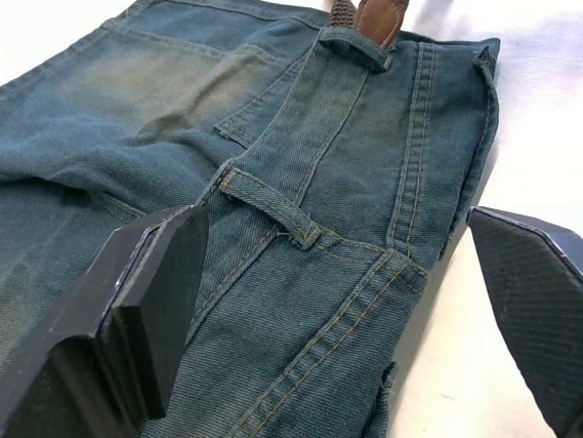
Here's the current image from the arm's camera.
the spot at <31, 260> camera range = 21.3cm
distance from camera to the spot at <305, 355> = 16.0cm
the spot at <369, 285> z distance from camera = 17.5cm
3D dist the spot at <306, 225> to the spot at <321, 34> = 13.1cm
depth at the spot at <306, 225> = 19.3cm
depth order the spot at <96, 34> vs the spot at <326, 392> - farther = the spot at <96, 34>
